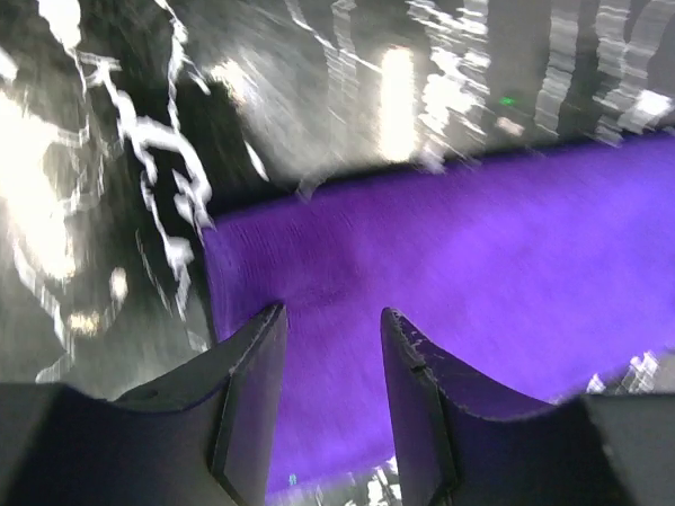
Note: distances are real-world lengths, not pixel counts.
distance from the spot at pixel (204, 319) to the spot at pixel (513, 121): 0.140 meters
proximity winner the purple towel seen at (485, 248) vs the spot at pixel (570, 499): the spot at pixel (570, 499)
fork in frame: no
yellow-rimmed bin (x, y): not found
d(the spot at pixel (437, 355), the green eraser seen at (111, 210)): no green eraser visible
